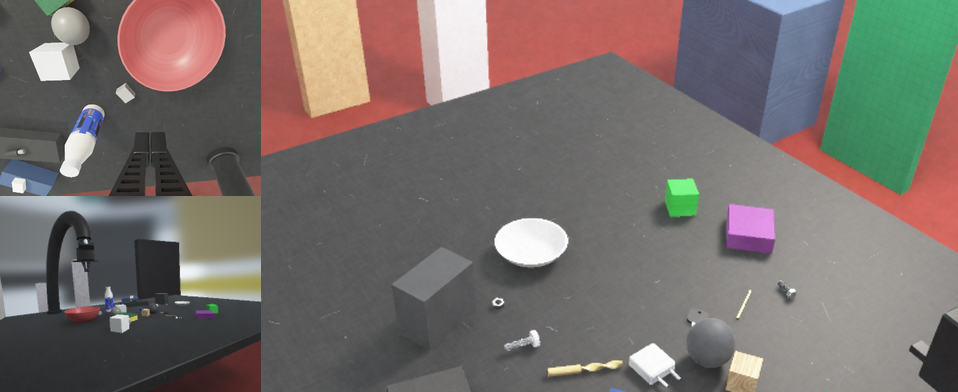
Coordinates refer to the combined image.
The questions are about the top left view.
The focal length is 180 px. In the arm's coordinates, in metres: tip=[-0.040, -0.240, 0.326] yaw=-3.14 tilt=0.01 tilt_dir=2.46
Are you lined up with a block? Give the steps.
Block: pixel (125, 93)
Going straight down, the gripper lands at: (148, 44)
Offset right in the image ~ -0.048 m
Offset up in the image ~ -0.098 m
Image right, in the arm's axes = (cos(yaw), sin(yaw)) = (cos(-3.14), sin(-3.14)) = (-1.000, -0.002)
Image up, in the arm's axes = (-sin(yaw), cos(yaw)) = (0.002, -1.000)
Move = offset right * image right + offset up * image up = -0.048 * (-1.000, -0.002) + (-0.098) * (0.002, -1.000) = (0.048, 0.098) m
Target = tip + move = (-0.040, -0.240) + (0.048, 0.098) = (0.008, -0.142) m
Length of the move = sqrt(0.048**2 + 0.098**2) = 0.109 m
Lined up (within 0.02 m)? 0.109 >= 0.02, so no
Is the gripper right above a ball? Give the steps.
Ball: pixel (70, 25)
Going straight down, the gripper lands at: (148, 44)
Offset right in the image ~ -0.116 m
Offset up in the image ~ 0.042 m
Image right, in the arm's axes = (cos(yaw), sin(yaw)) = (cos(-3.14), sin(-3.14)) = (-1.000, -0.002)
Image up, in the arm's axes = (-sin(yaw), cos(yaw)) = (0.002, -1.000)
Move = offset right * image right + offset up * image up = -0.116 * (-1.000, -0.002) + 0.042 * (0.002, -1.000) = (0.116, -0.042) m
Target = tip + move = (-0.040, -0.240) + (0.116, -0.042) = (0.076, -0.282) m
Length of the move = sqrt(0.116**2 + (-0.042)**2) = 0.123 m
Lined up (within 0.02 m)? 0.123 >= 0.02, so no
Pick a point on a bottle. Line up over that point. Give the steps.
Bottle: pixel (82, 140)
Going straight down, the gripper lands at: (148, 44)
Offset right in the image ~ -0.120 m
Offset up in the image ~ -0.141 m
Image right, in the arm's axes = (cos(yaw), sin(yaw)) = (cos(-3.14), sin(-3.14)) = (-1.000, -0.002)
Image up, in the arm's axes = (-sin(yaw), cos(yaw)) = (0.002, -1.000)
Move = offset right * image right + offset up * image up = -0.120 * (-1.000, -0.002) + (-0.141) * (0.002, -1.000) = (0.120, 0.141) m
Target = tip + move = (-0.040, -0.240) + (0.120, 0.141) = (0.080, -0.099) m
Length of the move = sqrt(0.120**2 + 0.141**2) = 0.185 m
Lined up to begin with (within 0.02 m)? 0.185 >= 0.02, so no
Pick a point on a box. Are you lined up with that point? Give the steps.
Box: pixel (21, 140)
Going straight down, the gripper lands at: (148, 44)
Offset right in the image ~ -0.304 m
Offset up in the image ~ -0.219 m
Image right, in the arm's axes = (cos(yaw), sin(yaw)) = (cos(-3.14), sin(-3.14)) = (-1.000, -0.002)
Image up, in the arm's axes = (-sin(yaw), cos(yaw)) = (0.002, -1.000)
Move = offset right * image right + offset up * image up = -0.304 * (-1.000, -0.002) + (-0.219) * (0.002, -1.000) = (0.304, 0.220) m
Target = tip + move = (-0.040, -0.240) + (0.304, 0.220) = (0.264, -0.020) m
Length of the move = sqrt(0.304**2 + 0.220**2) = 0.375 m
Lined up (within 0.02 m)? 0.375 >= 0.02, so no
